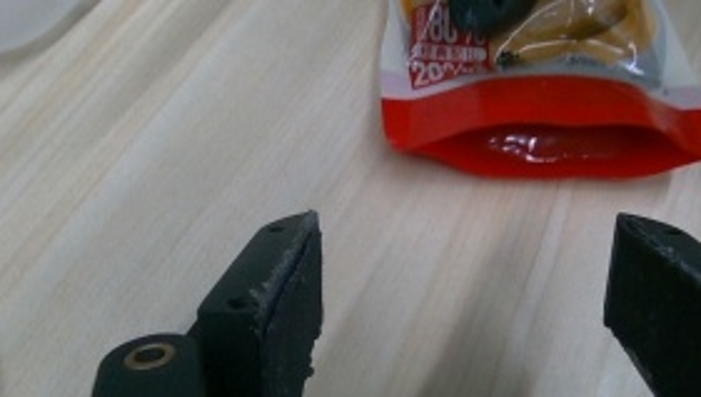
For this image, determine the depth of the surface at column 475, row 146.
14.0 cm.
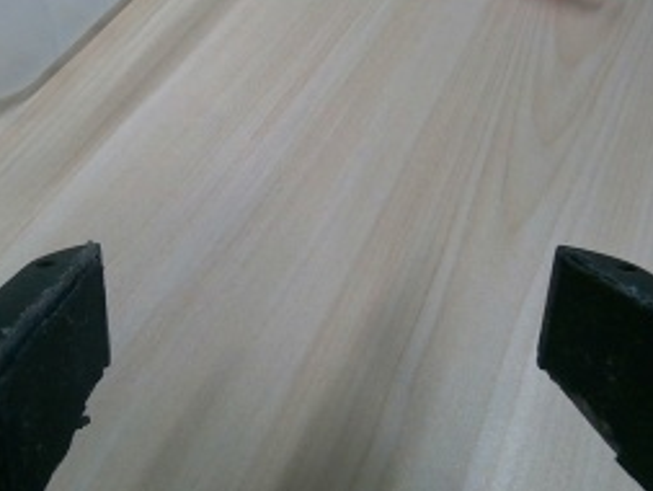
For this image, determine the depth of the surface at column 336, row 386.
14.1 cm.
